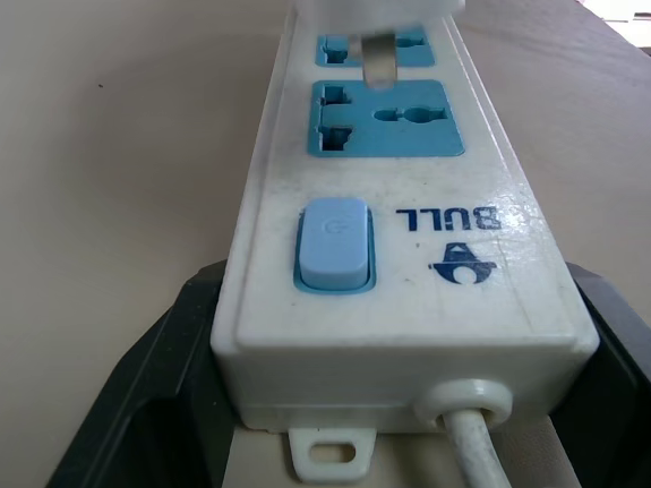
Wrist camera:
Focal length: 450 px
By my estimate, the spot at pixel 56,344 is ten centimetres from the camera.
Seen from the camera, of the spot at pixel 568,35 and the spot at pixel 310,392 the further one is the spot at pixel 568,35.
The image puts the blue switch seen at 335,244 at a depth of seven centimetres.
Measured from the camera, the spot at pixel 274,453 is nine centimetres away.
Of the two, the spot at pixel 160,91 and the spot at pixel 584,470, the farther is the spot at pixel 160,91.
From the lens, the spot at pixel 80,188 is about fourteen centimetres away.
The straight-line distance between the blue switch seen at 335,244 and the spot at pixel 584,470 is five centimetres.
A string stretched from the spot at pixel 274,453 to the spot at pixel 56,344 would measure five centimetres.
